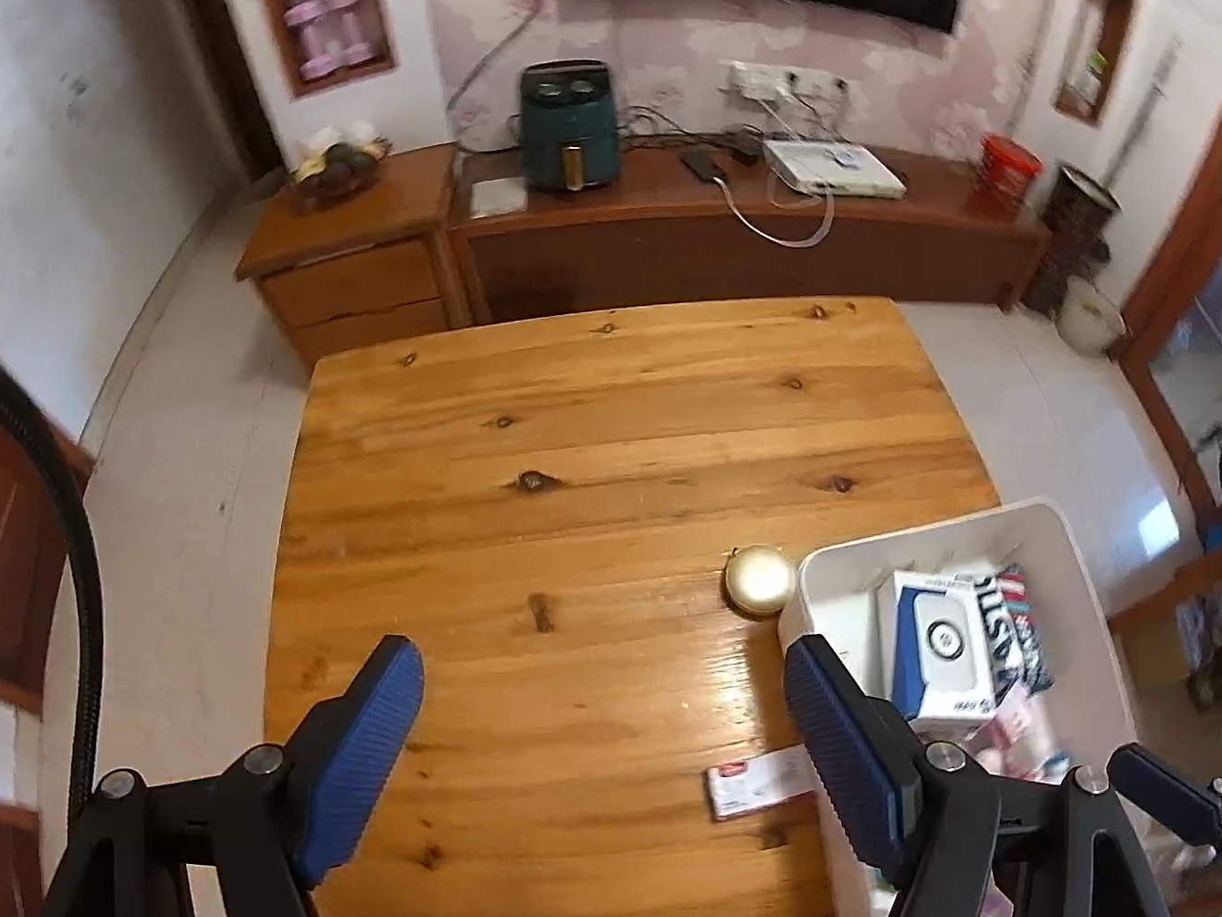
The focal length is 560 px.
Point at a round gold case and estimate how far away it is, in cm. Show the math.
Position in the image: (760, 581)
Edges: (758, 545), (758, 620)
Apparent span = 620 - 545 = 75 px
Physical span ≈ 5.5 cm
Distance from the camera = focal length × physical span / apparent span = 560 × 5.5 / 75 = 41.1 cm
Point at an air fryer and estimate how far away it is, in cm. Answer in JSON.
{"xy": [569, 124], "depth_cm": 102.1}
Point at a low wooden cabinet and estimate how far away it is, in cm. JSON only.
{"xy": [686, 241], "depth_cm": 123.1}
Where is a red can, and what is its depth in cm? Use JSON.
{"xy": [1006, 166], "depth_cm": 107.2}
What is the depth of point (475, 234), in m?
1.148
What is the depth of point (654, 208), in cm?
115.0
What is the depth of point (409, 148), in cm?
116.8
